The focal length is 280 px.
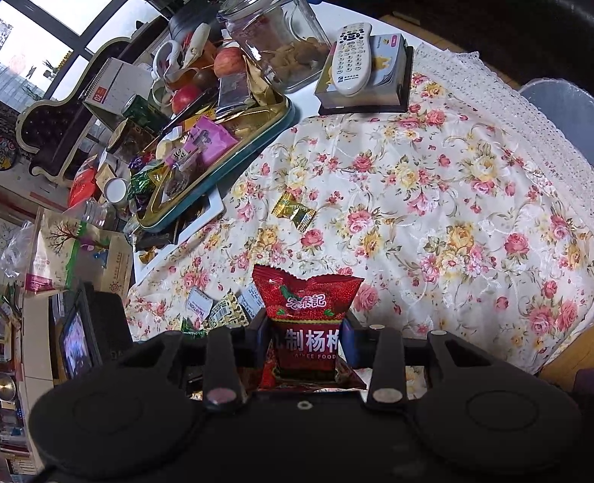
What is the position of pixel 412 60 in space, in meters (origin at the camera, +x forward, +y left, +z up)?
(0.324, -0.165, 0.264)

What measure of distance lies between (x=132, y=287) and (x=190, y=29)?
0.866m

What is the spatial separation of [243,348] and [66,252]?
50.2cm

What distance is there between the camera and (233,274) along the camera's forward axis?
13.79 inches

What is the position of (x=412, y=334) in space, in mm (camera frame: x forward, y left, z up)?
(224, -101, -82)

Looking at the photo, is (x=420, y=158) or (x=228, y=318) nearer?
(x=420, y=158)

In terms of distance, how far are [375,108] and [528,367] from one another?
1.109ft

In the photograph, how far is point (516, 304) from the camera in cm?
18.9

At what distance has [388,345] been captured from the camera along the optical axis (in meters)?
0.079

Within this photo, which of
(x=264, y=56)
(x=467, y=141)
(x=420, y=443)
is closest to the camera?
(x=420, y=443)

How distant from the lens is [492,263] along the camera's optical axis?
21.3cm

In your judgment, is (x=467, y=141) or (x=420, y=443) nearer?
(x=420, y=443)

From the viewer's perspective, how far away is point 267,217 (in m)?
0.350

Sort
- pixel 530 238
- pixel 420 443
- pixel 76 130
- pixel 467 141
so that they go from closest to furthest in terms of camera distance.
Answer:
pixel 420 443, pixel 530 238, pixel 467 141, pixel 76 130

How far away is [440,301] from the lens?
8.92 inches

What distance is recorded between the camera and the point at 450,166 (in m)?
0.259

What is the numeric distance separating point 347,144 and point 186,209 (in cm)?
26.6

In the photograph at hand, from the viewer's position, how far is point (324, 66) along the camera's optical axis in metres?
0.355

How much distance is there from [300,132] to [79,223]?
444mm

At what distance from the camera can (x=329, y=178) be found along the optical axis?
321 mm

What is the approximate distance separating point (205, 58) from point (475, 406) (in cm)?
75.7

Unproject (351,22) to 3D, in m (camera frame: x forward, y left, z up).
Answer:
(0.425, -0.103, 0.429)
